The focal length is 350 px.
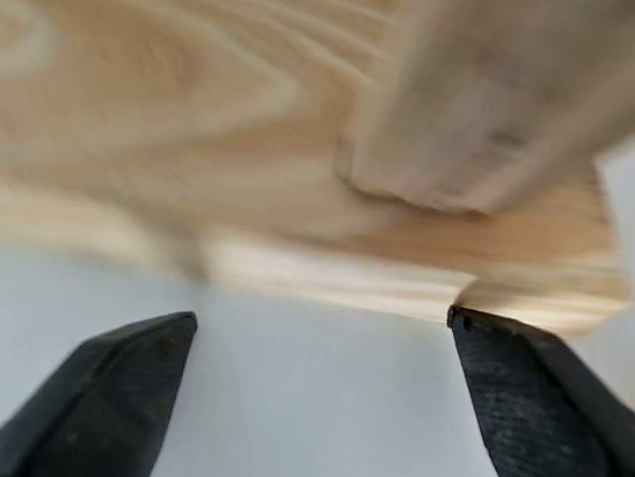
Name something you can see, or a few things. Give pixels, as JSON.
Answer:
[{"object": "leaning leg", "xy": [488, 124]}]

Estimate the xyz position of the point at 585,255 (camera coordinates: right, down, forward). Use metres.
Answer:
(0.073, 0.005, 0.093)

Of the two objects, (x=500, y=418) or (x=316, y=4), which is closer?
(x=500, y=418)

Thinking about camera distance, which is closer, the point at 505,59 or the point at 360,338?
the point at 505,59

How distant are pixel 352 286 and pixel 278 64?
0.225 feet

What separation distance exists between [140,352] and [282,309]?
0.129 ft

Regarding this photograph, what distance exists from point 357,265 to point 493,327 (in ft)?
0.111

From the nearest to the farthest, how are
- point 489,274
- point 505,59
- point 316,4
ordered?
point 505,59 → point 489,274 → point 316,4

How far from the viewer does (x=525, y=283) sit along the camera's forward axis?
0.088 metres

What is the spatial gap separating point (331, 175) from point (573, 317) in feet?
0.264

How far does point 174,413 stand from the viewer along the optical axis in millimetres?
87

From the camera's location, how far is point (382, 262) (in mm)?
84

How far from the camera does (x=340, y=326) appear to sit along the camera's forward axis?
10.1cm

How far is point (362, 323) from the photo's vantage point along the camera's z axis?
4.00 inches

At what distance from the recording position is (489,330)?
0.247 feet

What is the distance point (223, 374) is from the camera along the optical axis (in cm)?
9.3

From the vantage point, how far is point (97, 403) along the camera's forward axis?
0.059 meters

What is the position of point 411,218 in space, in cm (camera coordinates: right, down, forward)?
(2.4, -0.5, 8.9)
